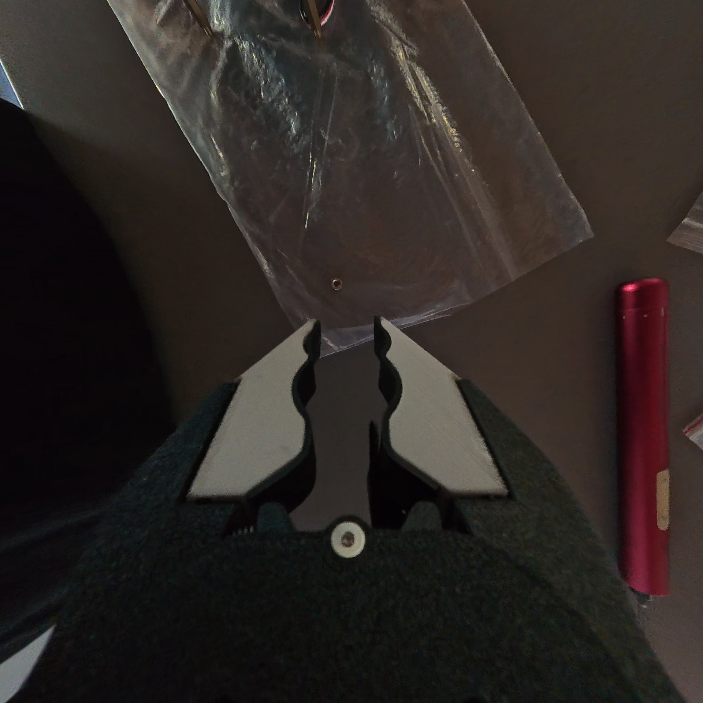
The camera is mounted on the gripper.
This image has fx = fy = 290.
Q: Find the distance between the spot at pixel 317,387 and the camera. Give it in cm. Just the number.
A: 19.3
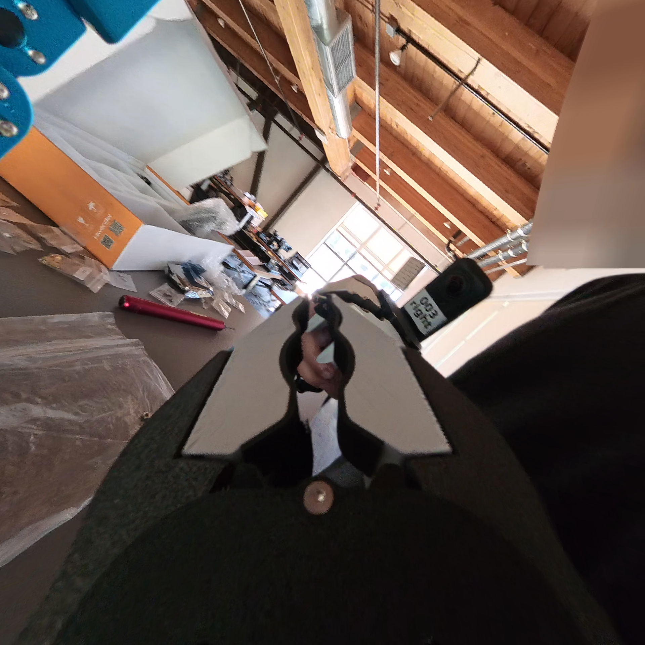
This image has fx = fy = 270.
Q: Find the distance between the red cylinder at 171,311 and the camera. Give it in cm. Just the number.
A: 39.0
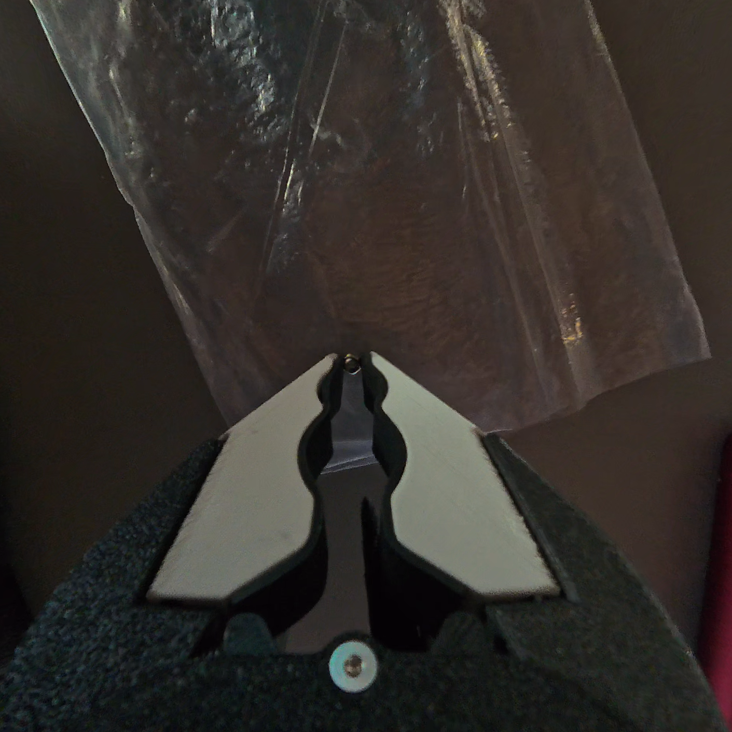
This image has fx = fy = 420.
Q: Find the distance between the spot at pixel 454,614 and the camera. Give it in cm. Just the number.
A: 5.8
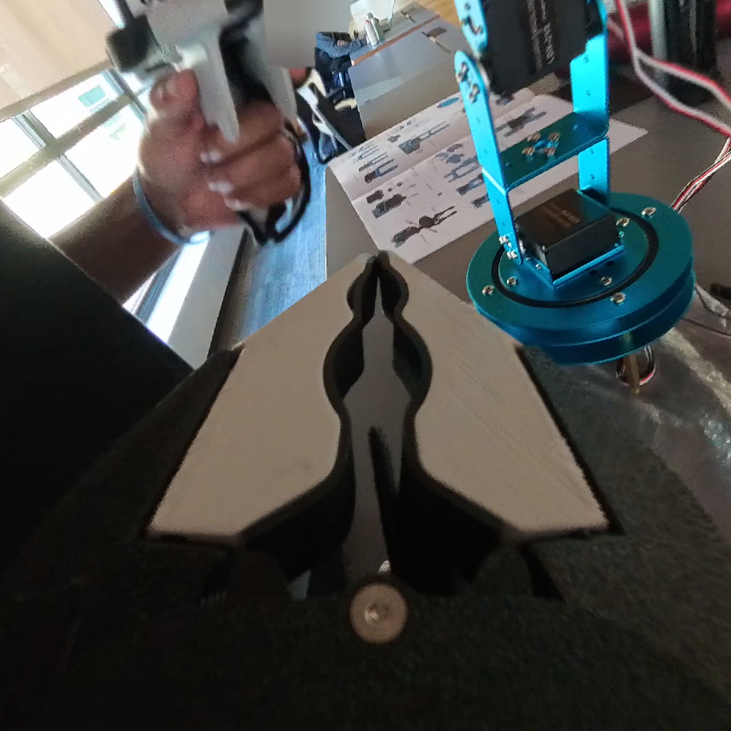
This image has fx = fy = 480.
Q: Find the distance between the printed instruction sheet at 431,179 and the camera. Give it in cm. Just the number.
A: 55.9
